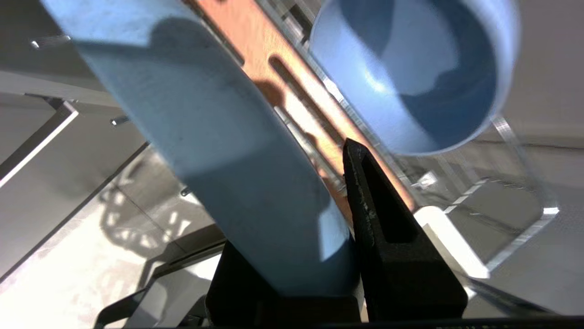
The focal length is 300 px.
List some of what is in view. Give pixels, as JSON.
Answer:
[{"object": "blue bowl", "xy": [419, 77]}, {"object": "slotted wooden strip", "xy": [246, 41]}, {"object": "pale blue plate", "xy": [218, 137]}]

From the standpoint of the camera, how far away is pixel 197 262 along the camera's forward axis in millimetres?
529

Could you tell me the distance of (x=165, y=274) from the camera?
1.833ft

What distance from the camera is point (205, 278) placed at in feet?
1.758

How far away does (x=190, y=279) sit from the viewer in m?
0.538

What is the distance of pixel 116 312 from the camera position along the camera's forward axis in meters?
0.600
